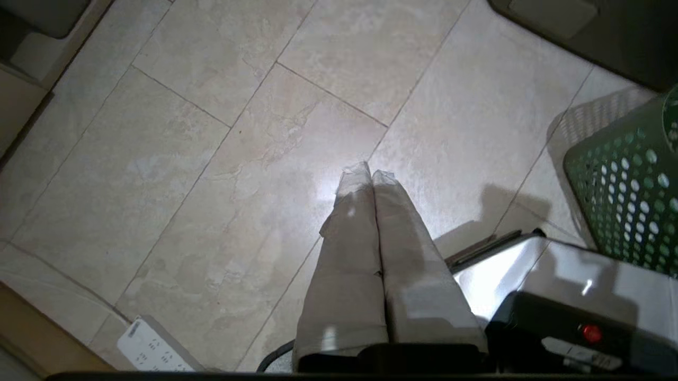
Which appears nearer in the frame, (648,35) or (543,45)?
(648,35)

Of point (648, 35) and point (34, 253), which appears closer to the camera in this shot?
point (648, 35)

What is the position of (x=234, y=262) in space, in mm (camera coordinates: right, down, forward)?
(-254, 169, 846)

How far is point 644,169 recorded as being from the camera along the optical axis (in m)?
0.54

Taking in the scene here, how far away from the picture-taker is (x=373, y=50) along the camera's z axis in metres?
0.87

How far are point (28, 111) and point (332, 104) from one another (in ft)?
2.63

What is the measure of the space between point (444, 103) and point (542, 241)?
0.42 m

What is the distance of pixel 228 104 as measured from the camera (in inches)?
34.83

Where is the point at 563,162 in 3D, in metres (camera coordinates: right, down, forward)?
(0.529, -0.075, 0.794)

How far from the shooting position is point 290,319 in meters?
0.82

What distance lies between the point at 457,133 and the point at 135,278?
0.89m

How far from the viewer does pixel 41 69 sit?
89.5 cm

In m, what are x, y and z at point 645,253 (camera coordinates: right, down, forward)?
(0.559, 0.107, 0.615)

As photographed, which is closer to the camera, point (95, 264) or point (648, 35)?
point (648, 35)

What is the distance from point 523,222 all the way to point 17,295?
4.236 ft

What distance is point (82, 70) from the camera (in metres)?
0.93

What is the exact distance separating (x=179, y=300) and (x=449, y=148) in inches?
30.20

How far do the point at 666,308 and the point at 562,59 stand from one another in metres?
0.59

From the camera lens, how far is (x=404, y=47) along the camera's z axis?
2.839 ft

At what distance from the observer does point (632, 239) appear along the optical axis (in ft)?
2.07

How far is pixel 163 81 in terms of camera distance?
90.6 cm
